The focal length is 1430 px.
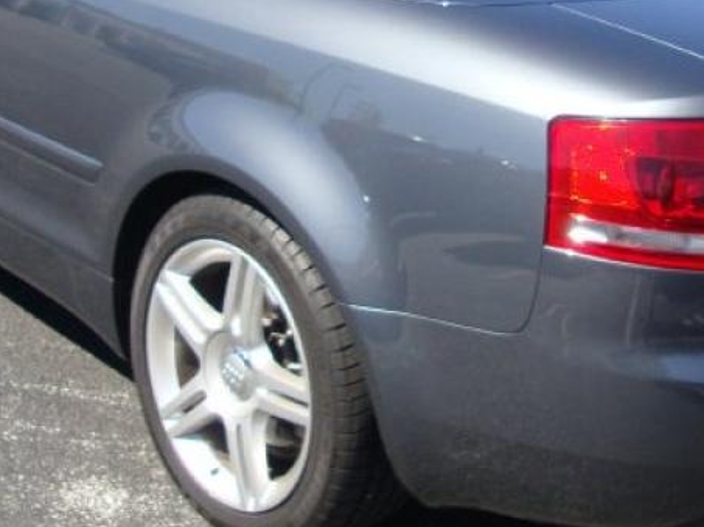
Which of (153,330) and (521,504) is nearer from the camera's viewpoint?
(521,504)

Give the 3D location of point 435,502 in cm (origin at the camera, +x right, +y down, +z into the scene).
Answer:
(15, 42, 252)

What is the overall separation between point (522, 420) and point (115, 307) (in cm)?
113

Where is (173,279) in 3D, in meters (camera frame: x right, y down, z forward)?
(-0.36, 0.03, 2.91)

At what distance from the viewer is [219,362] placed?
2874mm

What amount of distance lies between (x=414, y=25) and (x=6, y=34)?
4.07 feet

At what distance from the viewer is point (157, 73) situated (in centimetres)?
286

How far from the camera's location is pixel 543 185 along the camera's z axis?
2239 millimetres

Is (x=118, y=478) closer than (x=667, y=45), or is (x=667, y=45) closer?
(x=667, y=45)

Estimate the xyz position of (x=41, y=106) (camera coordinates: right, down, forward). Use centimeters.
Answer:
(-70, -35, 320)

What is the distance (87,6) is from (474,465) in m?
1.34

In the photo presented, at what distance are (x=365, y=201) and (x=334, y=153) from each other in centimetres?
12

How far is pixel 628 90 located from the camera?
2.24 meters

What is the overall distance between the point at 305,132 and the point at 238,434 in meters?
0.66

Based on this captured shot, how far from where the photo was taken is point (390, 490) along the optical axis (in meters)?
2.66

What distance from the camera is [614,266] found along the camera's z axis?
221 cm

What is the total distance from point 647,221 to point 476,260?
286 millimetres

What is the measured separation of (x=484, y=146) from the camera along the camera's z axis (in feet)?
7.55

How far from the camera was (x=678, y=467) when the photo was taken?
2.26 metres

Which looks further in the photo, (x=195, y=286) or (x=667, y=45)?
(x=195, y=286)

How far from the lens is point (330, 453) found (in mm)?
2583
